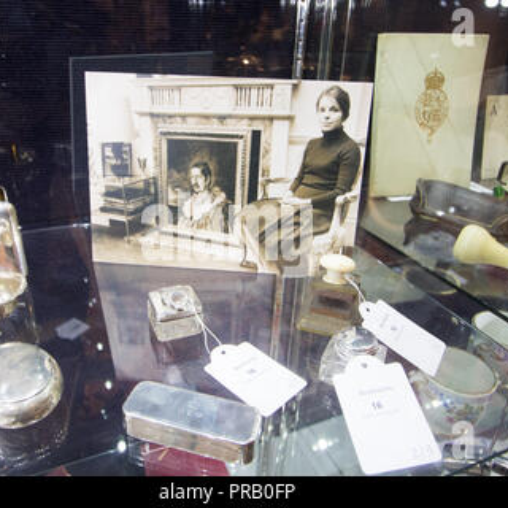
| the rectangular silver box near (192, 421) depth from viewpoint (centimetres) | 40.2 |
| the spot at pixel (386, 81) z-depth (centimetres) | 59.9 |
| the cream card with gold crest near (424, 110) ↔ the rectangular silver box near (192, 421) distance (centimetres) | 37.1 |
